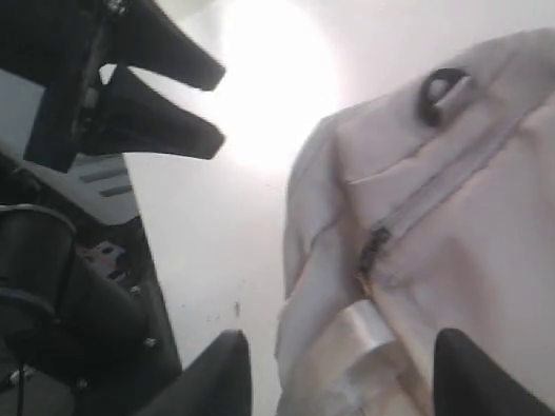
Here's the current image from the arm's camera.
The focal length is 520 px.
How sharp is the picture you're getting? Rather soft and blurry.
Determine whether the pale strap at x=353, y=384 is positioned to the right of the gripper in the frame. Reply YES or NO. YES
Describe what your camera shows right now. A pale, pinkish-grey fabric item with folds, a strap and a dark ring-like fitting lies on a light surface. Black gripper-like parts show at the bottom edge, and more dark, angular parts are at the upper left. Dark mechanical-looking equipment is visible along the left side.
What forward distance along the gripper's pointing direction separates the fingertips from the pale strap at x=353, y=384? The pale strap at x=353, y=384: 0.153 metres.
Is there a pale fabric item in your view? Yes, a pale fabric item is in view.
